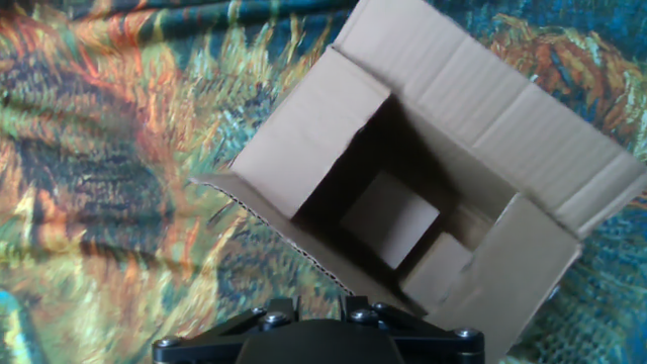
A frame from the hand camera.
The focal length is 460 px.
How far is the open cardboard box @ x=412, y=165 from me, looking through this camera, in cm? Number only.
42.6

